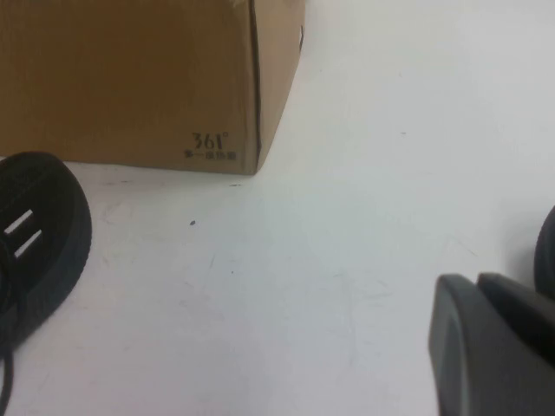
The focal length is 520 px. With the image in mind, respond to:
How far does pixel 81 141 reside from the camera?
383mm

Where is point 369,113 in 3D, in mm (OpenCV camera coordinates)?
(86, -86, 450)

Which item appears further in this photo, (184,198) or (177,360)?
(184,198)

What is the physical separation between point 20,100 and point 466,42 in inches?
17.34

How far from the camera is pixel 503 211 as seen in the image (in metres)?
0.348

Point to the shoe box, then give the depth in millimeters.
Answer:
[131, 78], 339 millimeters

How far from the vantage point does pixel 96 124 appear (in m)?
0.370

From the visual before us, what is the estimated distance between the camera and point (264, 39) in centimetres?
33.8

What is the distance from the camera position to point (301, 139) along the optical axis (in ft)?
1.378

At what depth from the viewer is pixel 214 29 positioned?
1.012 ft

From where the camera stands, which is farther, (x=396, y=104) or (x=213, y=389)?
(x=396, y=104)

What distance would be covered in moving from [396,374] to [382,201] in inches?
5.35

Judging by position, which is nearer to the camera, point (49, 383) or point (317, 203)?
point (49, 383)

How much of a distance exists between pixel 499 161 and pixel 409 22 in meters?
0.281

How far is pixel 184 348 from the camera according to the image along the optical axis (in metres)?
0.270

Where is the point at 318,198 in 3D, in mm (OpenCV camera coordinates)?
(34, -10, 362)

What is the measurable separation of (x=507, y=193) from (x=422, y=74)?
7.27 inches

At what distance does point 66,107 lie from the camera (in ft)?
1.196

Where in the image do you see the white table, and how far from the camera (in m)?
(364, 173), 0.383 m
